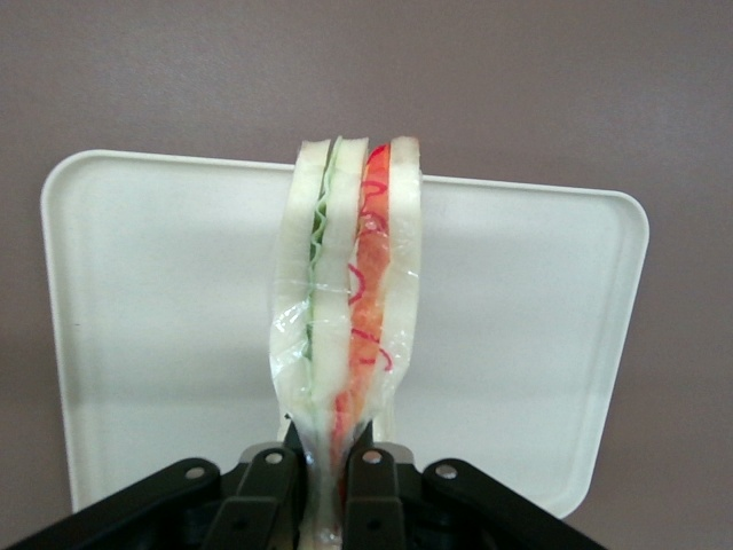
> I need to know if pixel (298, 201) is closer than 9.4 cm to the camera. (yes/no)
No.
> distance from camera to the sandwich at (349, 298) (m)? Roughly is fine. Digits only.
0.13
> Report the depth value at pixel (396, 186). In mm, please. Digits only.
142
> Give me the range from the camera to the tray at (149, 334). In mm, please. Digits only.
280
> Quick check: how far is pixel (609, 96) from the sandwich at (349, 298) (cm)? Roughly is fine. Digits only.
26
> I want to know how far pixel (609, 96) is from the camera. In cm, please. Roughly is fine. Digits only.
29
